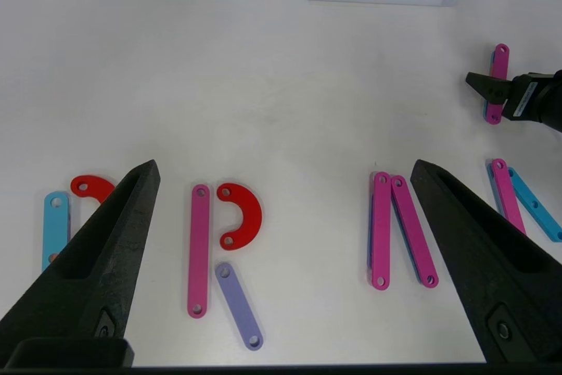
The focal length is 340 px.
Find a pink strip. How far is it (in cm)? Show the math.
Pixel: (419, 249)
Edges: (394, 176), (431, 287)
Apparent size = √((431 − 394)² + (287 − 176)²) = 117 px
True size ≈ 12.9 cm
Depth = focal length × true size ÷ apparent size = 340 × 12.9 ÷ 117 = 37.5 cm
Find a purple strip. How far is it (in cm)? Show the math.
Pixel: (231, 289)
Edges: (221, 263), (257, 349)
Apparent size = √((257 − 221)² + (349 − 263)²) = 93 px
True size ≈ 8.9 cm
Depth = focal length × true size ÷ apparent size = 340 × 8.9 ÷ 93 = 32.5 cm
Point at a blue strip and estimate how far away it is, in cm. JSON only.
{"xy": [527, 198], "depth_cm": 42.4}
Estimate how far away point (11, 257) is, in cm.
30.0
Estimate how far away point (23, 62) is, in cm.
34.3
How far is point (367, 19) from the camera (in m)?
0.452
